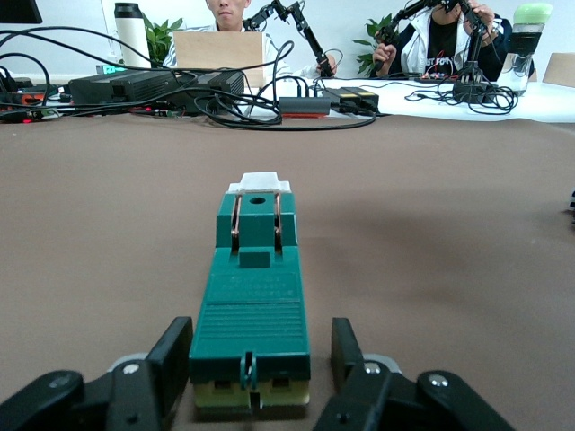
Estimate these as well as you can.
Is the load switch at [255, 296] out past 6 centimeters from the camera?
Yes.
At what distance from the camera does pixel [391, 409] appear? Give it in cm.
10.5
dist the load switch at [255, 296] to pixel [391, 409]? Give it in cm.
6.7
